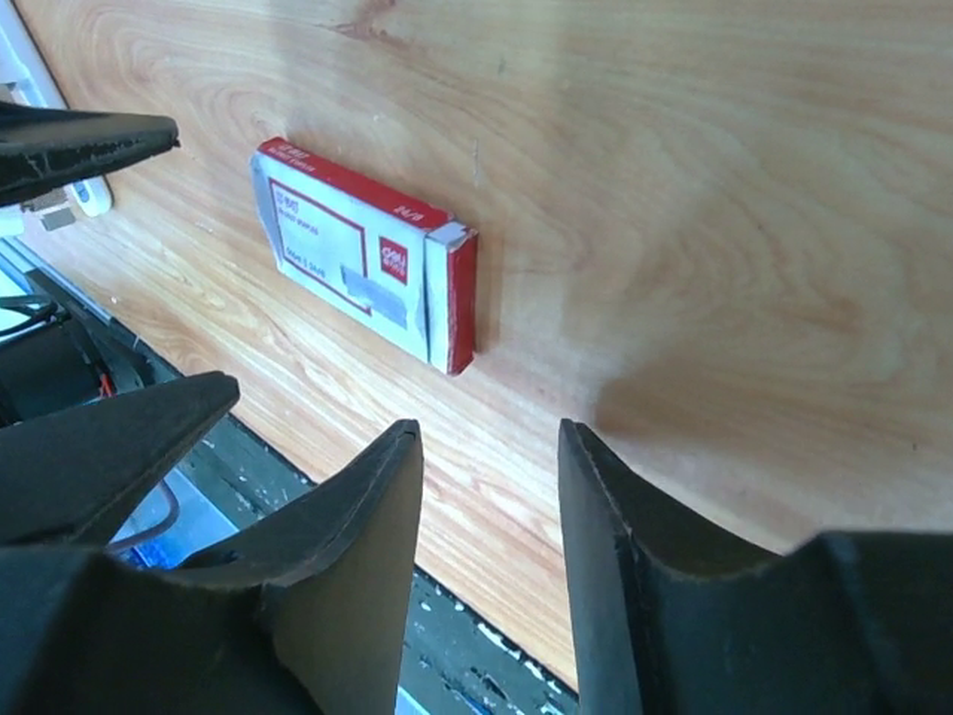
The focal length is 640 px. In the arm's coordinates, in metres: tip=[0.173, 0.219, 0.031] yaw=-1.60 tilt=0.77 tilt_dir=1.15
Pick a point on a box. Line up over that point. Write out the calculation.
Box: at (375, 249)
Where the gripper would land: (523, 388)
Gap right in the picture ≈ -0.037 m
Gap up in the picture ≈ 0.032 m
Picture right, in the arm's axes = (cos(yaw), sin(yaw)) = (cos(-1.60), sin(-1.60)) = (-0.029, -1.000)
Picture up, in the arm's axes = (-sin(yaw), cos(yaw)) = (1.000, -0.029)
Move = gap right × picture right + gap up × picture up = -0.037 × (-0.029, -1.000) + 0.032 × (1.000, -0.029) = (0.033, 0.036) m
Target = tip + move = (0.173, 0.219) + (0.033, 0.036) = (0.206, 0.255) m
Length of the move = √(0.033² + 0.036²) = 0.049 m
Lined up before moving (within 0.02 m)? 0.049 ≥ 0.02, so no
